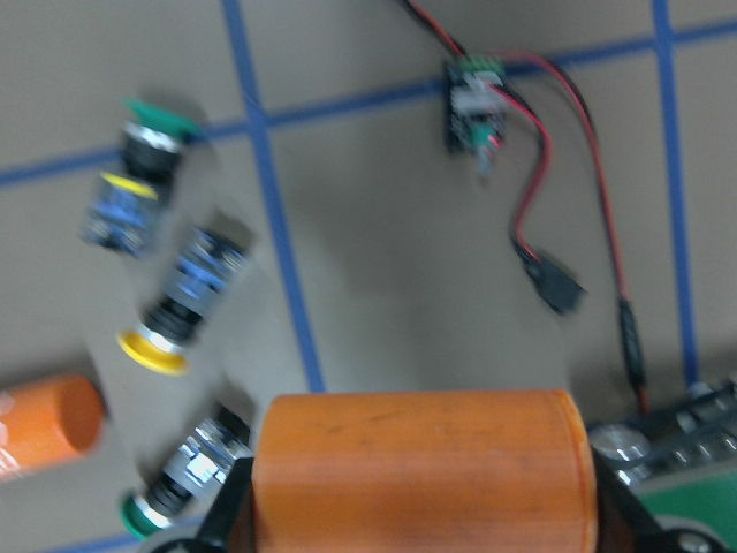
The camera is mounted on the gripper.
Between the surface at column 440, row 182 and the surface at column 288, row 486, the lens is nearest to the surface at column 288, row 486.
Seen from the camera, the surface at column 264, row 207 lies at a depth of 31.3 centimeters.
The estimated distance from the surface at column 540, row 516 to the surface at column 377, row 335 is 20.9 centimeters.
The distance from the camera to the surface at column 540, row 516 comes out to 12.6 centimeters.
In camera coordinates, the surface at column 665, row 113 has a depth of 32.2 centimeters.
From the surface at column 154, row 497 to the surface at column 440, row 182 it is 24.4 centimeters.
